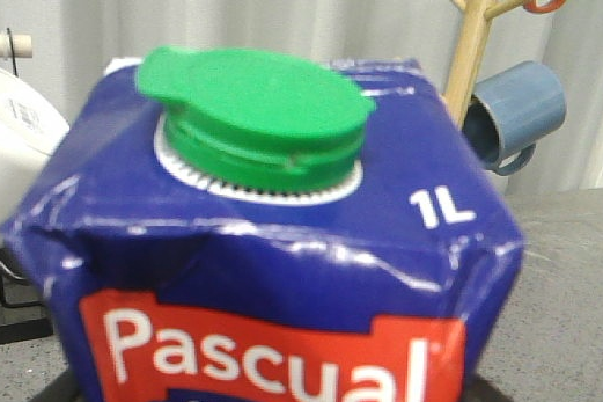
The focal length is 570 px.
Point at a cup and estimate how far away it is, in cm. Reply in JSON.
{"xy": [516, 107], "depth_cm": 45.5}
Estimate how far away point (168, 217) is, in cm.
6.7
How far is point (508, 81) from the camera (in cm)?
46.4
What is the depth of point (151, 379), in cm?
7.8
